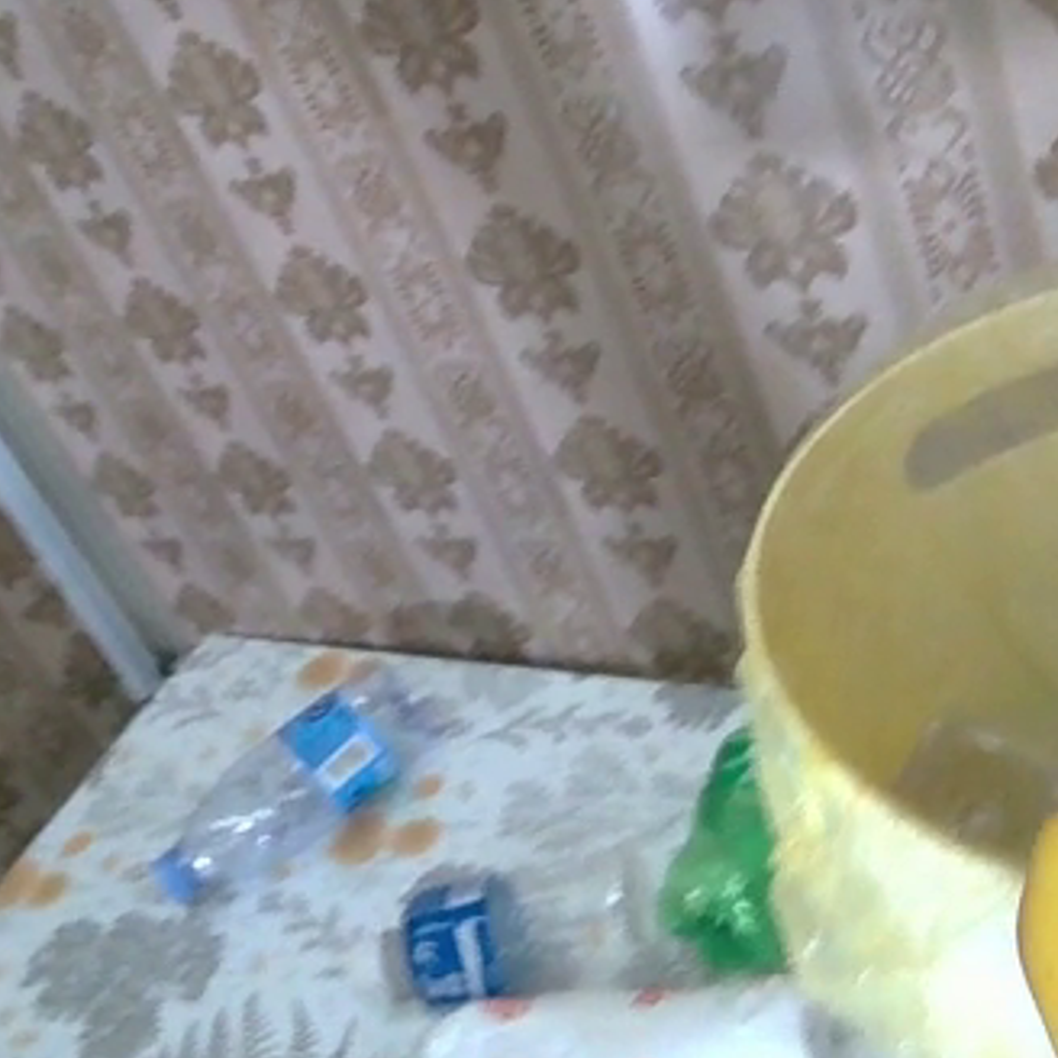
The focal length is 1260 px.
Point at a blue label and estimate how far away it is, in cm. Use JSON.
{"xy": [327, 737], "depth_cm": 80.3}
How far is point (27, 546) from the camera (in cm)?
102.3
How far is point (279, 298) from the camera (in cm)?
77.3
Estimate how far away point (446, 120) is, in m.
0.635
